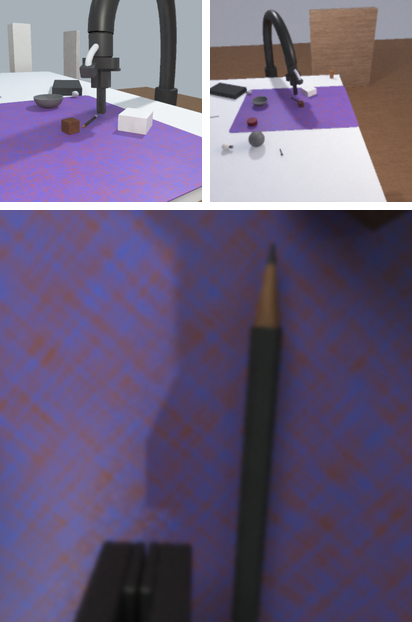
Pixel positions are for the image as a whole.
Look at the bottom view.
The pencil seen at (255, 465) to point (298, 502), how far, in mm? 17 mm
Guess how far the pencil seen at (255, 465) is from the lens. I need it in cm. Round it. 11 cm
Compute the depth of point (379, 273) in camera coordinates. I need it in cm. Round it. 11 cm
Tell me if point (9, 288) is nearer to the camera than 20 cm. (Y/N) Y
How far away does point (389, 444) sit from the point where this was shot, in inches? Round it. 5 in
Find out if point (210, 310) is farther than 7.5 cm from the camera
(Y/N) Y
